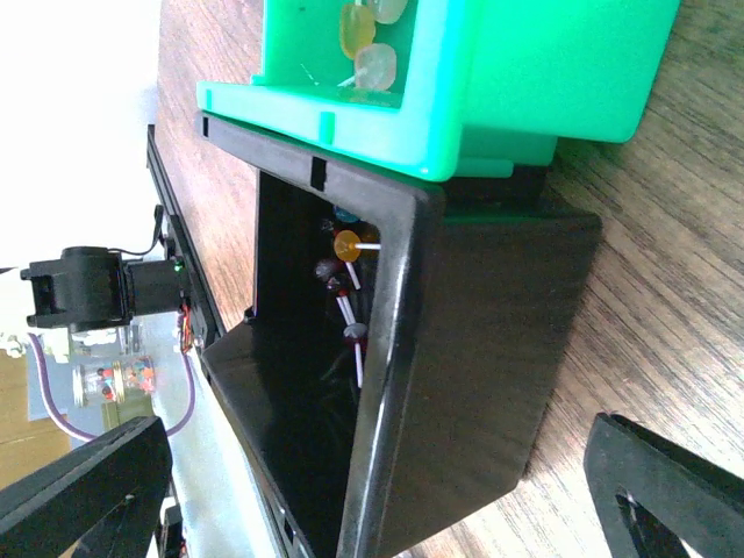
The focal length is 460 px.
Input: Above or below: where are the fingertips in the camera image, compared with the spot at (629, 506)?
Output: The fingertips appear above the spot at (629, 506) in the camera image.
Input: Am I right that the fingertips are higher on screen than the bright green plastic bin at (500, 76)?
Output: No.
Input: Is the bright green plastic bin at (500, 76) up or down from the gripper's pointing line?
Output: Go up.
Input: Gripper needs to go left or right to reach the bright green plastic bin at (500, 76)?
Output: Right, as far as I can tell.
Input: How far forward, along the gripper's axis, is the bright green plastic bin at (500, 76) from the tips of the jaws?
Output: 0.022 m along the approach axis.
